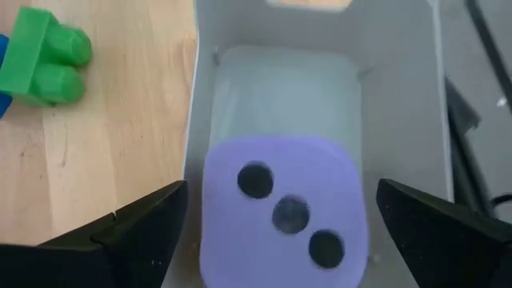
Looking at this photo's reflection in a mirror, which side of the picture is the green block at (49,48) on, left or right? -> right
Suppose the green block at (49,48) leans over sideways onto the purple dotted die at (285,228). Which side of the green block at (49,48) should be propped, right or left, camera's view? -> right
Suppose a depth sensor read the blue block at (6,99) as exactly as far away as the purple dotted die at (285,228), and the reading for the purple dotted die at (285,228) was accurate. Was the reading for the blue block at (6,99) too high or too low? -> too low
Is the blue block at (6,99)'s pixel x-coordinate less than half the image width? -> yes
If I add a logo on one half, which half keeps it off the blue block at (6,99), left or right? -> right
